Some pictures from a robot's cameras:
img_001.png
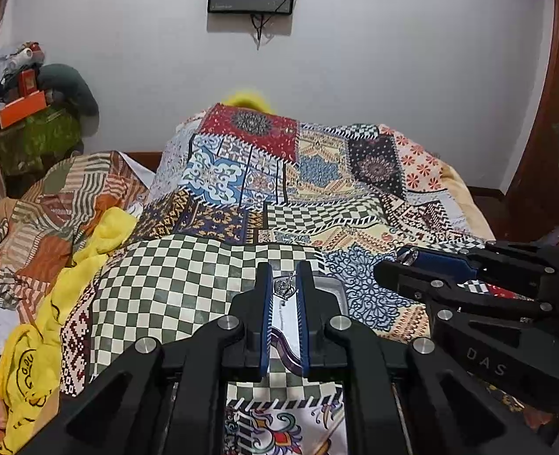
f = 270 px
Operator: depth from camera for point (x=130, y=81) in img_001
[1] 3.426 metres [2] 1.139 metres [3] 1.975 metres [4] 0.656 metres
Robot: 2
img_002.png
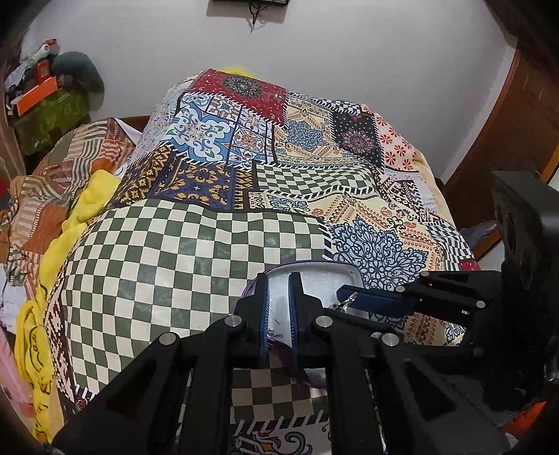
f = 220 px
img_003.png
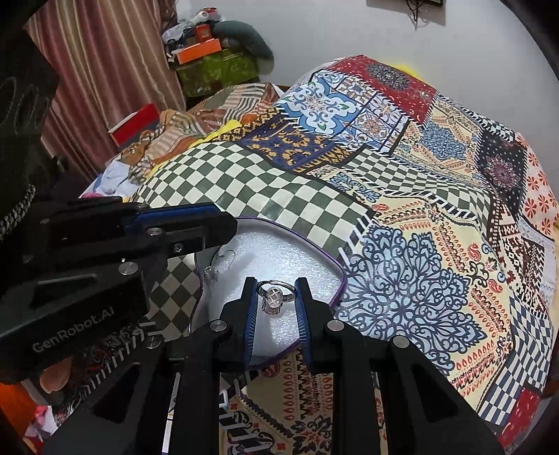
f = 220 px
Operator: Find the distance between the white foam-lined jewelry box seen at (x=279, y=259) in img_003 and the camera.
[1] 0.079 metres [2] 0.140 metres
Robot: 2
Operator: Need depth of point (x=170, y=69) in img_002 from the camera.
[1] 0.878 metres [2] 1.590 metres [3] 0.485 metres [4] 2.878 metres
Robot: 1
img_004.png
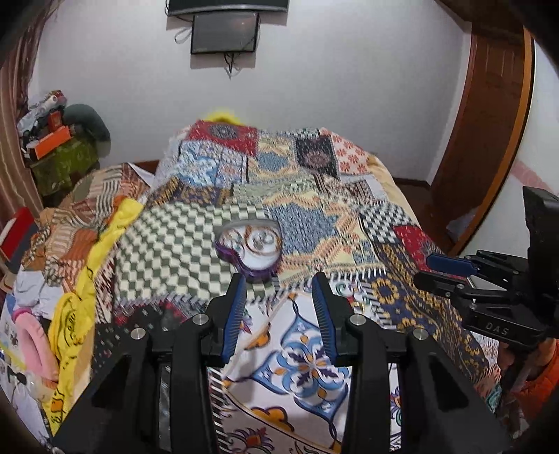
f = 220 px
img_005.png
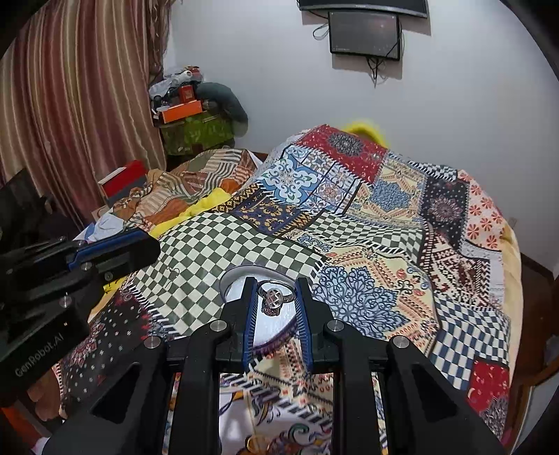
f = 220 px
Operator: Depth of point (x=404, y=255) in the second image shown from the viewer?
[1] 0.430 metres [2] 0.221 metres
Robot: 2
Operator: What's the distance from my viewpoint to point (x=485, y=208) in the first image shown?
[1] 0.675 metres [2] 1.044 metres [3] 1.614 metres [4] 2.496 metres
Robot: 3
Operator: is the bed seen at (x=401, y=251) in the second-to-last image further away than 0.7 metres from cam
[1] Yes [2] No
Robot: 2
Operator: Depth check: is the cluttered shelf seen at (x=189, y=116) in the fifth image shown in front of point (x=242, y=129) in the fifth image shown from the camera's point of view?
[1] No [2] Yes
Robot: 2
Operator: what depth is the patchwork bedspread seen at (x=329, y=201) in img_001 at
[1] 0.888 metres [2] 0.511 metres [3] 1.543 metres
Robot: 2
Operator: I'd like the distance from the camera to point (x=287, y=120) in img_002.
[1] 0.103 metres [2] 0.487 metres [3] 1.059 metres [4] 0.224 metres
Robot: 2
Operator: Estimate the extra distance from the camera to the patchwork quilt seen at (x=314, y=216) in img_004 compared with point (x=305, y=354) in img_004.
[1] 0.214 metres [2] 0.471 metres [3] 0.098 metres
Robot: 1
